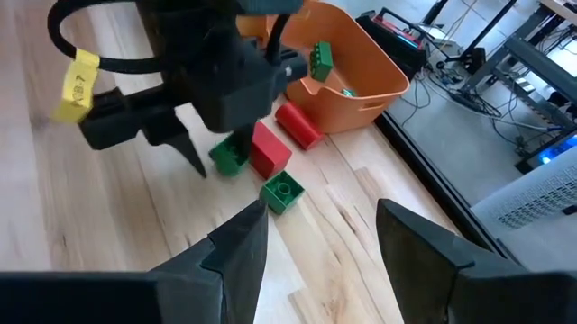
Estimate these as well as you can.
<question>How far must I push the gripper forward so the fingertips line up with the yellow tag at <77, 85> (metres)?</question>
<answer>Roughly 0.08 metres.</answer>
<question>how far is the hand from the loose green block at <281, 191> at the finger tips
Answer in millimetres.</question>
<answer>Looks like 194 millimetres.</answer>
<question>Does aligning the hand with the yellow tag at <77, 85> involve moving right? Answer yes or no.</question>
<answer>No</answer>
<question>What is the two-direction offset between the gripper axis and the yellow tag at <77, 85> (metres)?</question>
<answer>Move 0.14 metres left and 0.04 metres up.</answer>
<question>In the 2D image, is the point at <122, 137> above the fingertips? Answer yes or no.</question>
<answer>Yes.</answer>
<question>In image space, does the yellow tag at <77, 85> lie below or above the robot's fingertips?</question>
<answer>The yellow tag at <77, 85> appears above the robot's fingertips in the frame.</answer>
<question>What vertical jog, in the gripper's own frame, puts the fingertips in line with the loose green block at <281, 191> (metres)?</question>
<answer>It's 0.08 metres down in the gripper's frame.</answer>
